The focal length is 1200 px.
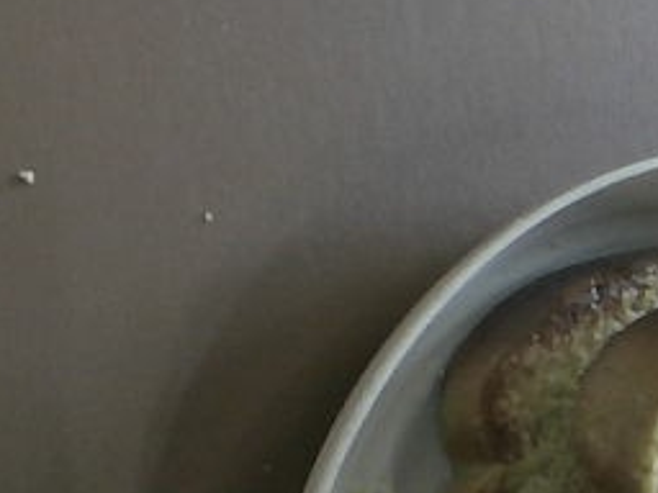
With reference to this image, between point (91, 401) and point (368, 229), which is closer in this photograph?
point (91, 401)

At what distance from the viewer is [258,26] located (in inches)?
8.78

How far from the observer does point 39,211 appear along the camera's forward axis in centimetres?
20.5

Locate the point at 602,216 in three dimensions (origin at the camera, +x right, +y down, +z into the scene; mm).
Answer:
(52, -6, 240)

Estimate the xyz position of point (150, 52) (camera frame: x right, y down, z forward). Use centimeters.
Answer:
(-3.2, -3.5, 21.3)

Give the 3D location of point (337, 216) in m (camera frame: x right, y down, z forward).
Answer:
(0.002, -0.006, 0.232)

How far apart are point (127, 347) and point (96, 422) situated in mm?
14

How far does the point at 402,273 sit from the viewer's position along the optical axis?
239 millimetres

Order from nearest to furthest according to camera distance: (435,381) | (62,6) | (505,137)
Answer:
1. (62,6)
2. (435,381)
3. (505,137)

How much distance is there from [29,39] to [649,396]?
0.387 feet

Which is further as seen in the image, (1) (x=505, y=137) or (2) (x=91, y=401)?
(1) (x=505, y=137)

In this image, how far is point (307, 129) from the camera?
0.228 metres

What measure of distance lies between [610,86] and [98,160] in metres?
0.113

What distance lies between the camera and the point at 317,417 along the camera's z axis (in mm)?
231

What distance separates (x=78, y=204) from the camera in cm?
20.8

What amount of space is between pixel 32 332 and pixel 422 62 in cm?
9.3

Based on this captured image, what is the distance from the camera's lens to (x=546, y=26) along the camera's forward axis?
0.831 ft

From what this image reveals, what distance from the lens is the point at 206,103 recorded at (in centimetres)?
21.9

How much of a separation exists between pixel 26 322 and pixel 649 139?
0.139m

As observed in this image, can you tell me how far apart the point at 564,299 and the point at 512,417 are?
0.024 metres

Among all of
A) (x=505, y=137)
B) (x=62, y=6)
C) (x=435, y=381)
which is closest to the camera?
(x=62, y=6)

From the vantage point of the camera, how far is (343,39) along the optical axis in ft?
0.759
